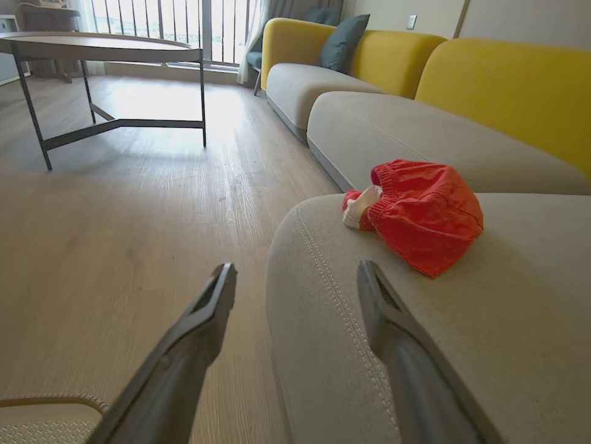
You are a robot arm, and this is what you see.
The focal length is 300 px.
Input: Check whether the seat located at (516, 340) lies at a greater depth than pixel (95, 200).
(A) No
(B) Yes
Output: A
Input: In three-dimensional space, how far apart are pixel (310, 67) and the seat located at (516, 340)?
(A) 2289 mm
(B) 1543 mm
Output: A
Input: Seen from the camera, which is farther off, pixel (552, 216) or pixel (310, 67)?
(A) pixel (310, 67)
(B) pixel (552, 216)
Output: A
Input: Find the distance between pixel (165, 111) and the camera.
(A) 1281 mm
(B) 2135 mm
(C) 769 mm
(D) 3558 mm
Output: B
Input: Is pixel (79, 90) at a shallower depth than pixel (538, 138)?
(A) Yes
(B) No
Output: B
Input: What's the 3D distance pixel (538, 138) to pixel (149, 211)?
(A) 631 mm
(B) 1338 mm
Output: B
